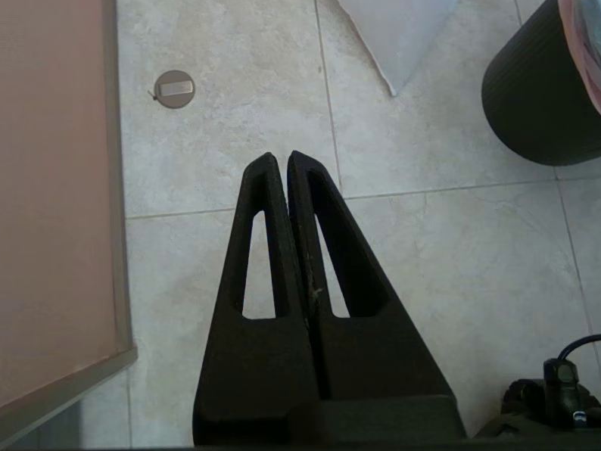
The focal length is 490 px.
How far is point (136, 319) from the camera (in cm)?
63.2
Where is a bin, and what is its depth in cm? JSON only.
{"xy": [541, 112], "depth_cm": 61.1}
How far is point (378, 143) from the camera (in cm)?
69.5
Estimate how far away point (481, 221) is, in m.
0.68
